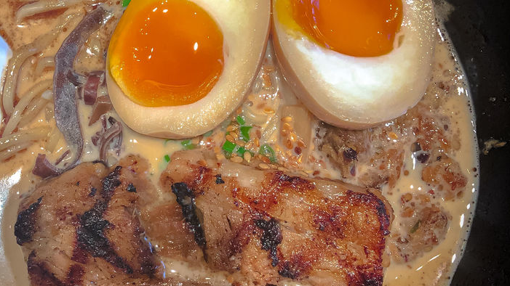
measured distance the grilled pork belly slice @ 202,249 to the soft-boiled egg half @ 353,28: 7.5 cm
